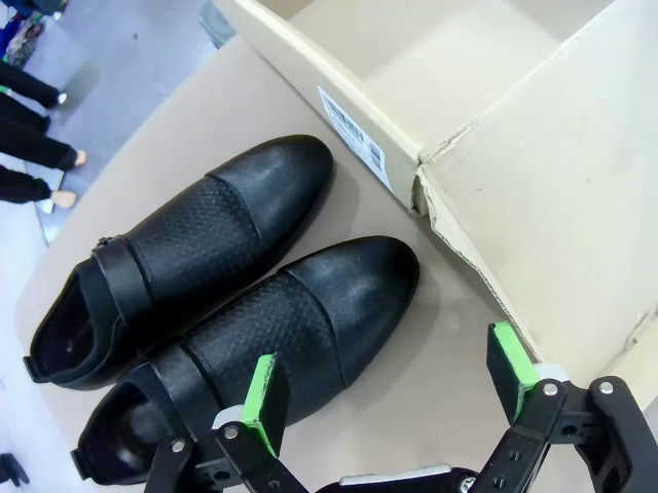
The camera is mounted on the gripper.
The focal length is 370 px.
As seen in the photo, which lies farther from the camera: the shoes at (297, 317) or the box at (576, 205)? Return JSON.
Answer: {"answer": "shoes"}
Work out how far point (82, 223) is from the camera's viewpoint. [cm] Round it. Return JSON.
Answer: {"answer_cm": 32}
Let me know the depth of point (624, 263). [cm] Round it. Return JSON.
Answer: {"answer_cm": 18}
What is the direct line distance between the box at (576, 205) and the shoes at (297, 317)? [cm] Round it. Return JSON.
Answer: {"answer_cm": 16}
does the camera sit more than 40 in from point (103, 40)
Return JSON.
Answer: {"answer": true}
